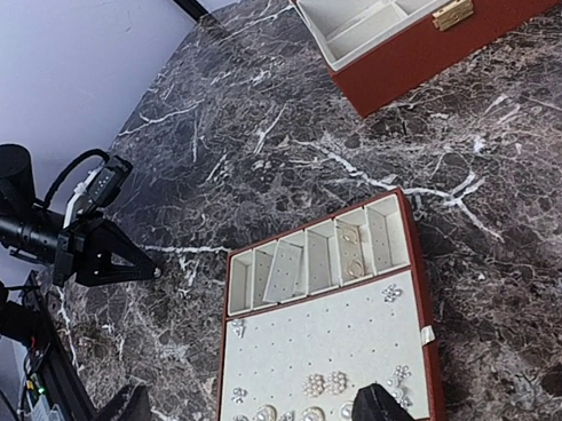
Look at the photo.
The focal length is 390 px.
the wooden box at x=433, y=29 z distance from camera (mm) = 280
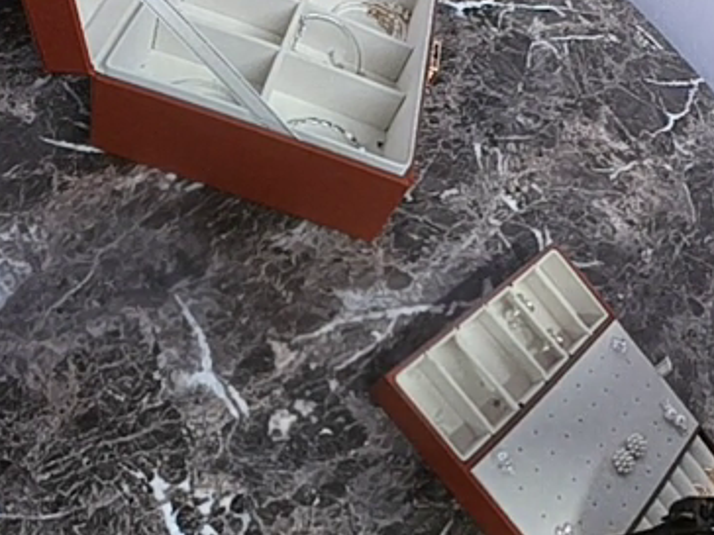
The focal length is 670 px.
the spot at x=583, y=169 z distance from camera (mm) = 493
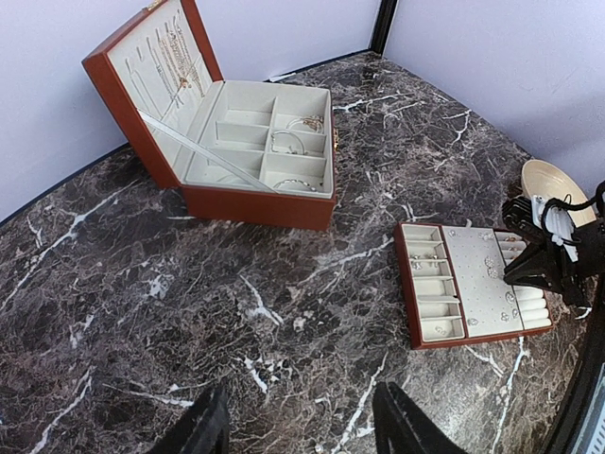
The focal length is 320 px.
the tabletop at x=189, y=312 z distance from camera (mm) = 322
